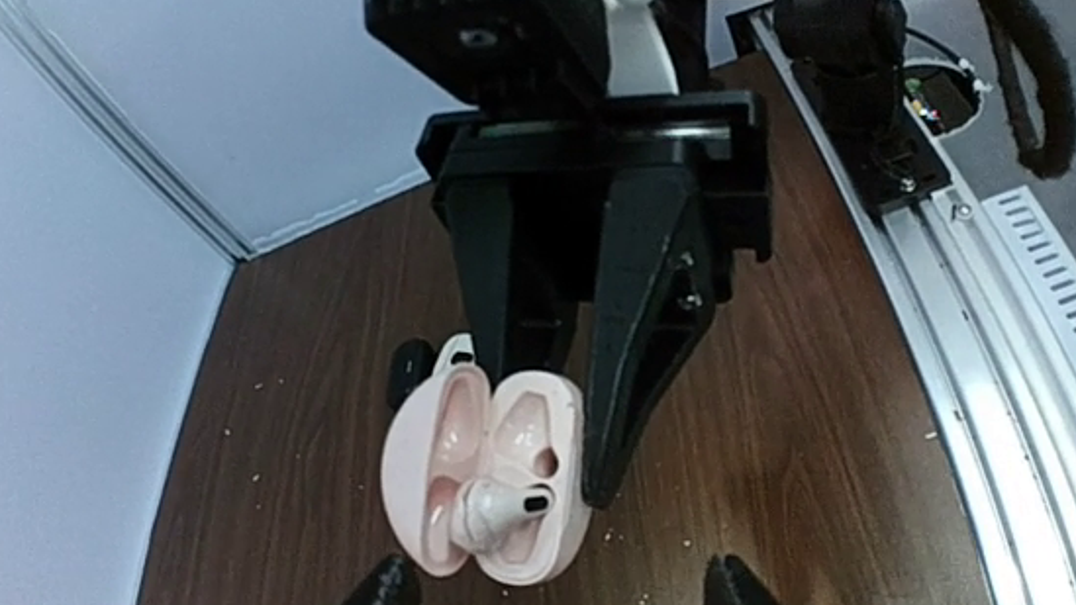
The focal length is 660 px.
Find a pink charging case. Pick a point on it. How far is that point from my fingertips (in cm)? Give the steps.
Where the fingertips would meet: at (561, 587), depth: about 9.3 cm
Pink charging case: at (479, 466), depth: about 13.9 cm
Ahead = object depth - fingertip depth = 13.9 - 9.3 = 4.6 cm
Right of the fingertips: about -1.8 cm
Down from the fingertips: about -0.4 cm
Distance = sqrt(ahead^2 + right^2 + down^2) = sqrt(4.6^2 + (-1.8)^2 + (-0.4)^2) = 5.0 cm
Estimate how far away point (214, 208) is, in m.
0.819
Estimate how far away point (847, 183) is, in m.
0.459
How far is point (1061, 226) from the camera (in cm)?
34.9
